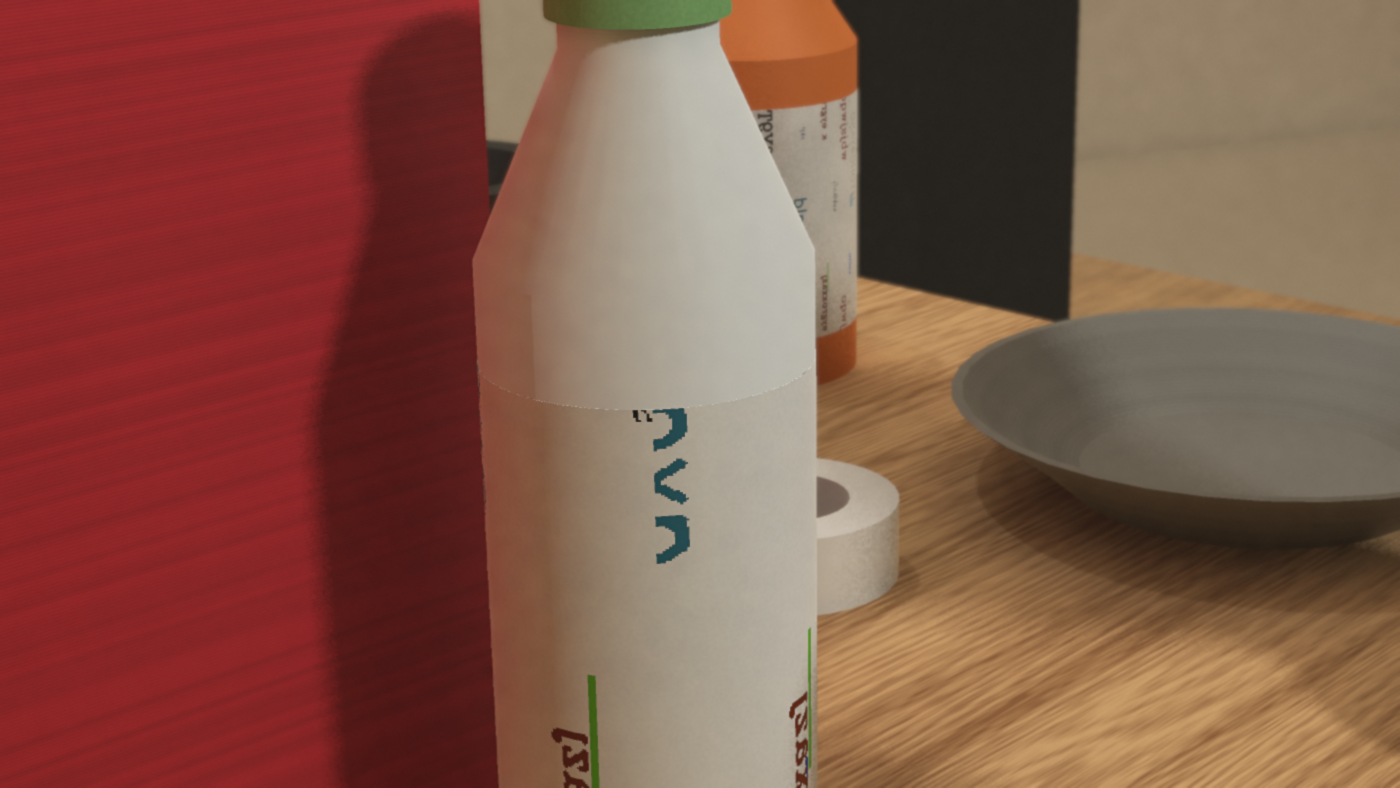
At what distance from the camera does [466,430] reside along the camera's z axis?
0.430 meters

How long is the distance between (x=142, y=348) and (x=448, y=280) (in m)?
0.061

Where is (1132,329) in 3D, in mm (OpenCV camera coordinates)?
(124, -18, 679)

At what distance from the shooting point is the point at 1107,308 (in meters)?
2.652

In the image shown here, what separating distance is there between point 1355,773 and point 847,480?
0.151 m

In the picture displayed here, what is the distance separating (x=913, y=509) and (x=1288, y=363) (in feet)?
0.437

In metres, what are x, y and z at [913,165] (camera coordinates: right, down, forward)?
(0.161, -0.172, 1.789)

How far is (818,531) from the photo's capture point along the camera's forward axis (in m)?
0.544

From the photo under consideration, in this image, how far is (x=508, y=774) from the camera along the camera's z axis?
0.406m

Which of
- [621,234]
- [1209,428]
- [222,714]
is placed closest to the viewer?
[621,234]

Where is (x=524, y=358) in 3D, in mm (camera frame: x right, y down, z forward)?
(-28, -6, 373)

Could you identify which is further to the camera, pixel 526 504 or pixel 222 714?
pixel 222 714

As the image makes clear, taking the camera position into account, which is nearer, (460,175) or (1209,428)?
(460,175)

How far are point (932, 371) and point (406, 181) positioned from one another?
12.98 inches

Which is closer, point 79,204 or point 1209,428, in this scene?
point 79,204

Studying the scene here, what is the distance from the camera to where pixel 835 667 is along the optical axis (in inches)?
20.45

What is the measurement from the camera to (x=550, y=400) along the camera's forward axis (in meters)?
0.372

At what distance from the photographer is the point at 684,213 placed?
0.365 metres

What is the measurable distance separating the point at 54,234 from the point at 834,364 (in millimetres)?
368

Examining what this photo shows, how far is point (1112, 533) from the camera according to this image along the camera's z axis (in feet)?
1.934

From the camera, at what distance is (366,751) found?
43.1cm

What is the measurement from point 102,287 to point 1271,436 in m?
0.367

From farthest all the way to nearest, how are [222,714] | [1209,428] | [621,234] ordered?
[1209,428], [222,714], [621,234]
